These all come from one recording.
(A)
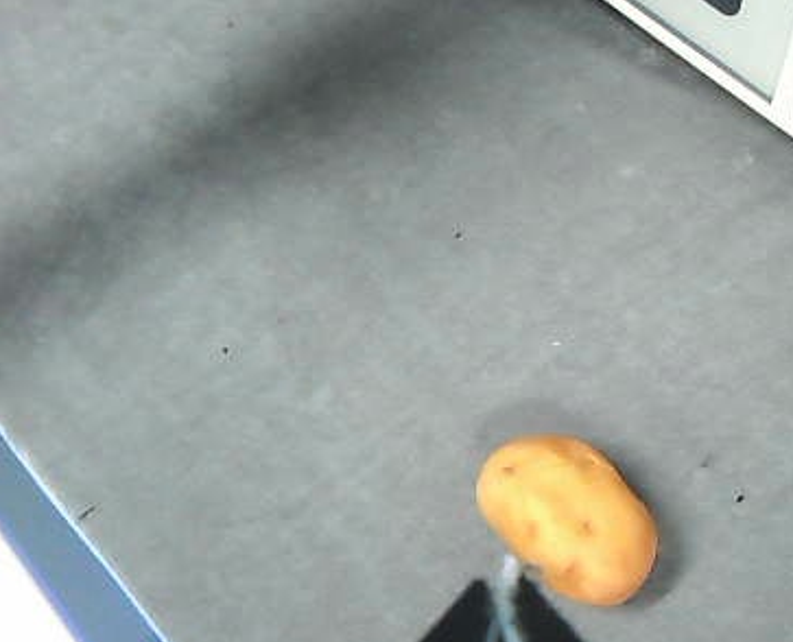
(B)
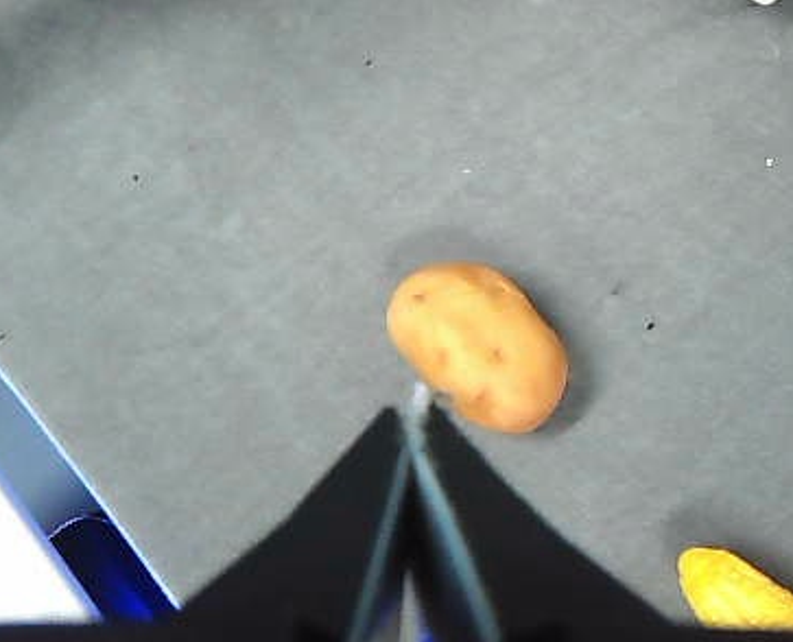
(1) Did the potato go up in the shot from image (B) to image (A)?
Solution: no
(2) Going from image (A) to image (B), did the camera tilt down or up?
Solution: down
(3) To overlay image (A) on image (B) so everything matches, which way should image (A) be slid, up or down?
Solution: up
